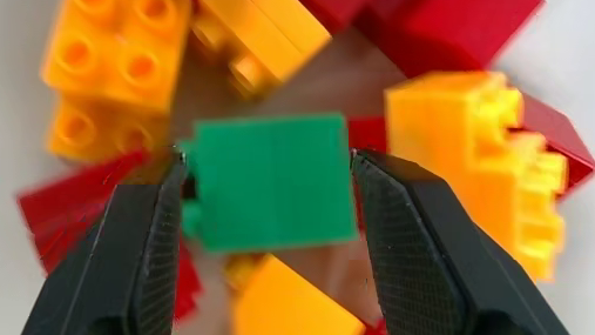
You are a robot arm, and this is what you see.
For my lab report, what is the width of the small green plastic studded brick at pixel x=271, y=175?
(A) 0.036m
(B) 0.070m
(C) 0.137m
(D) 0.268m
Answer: (A) 0.036m
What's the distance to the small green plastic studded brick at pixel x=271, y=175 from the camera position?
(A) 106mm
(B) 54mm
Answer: (A) 106mm
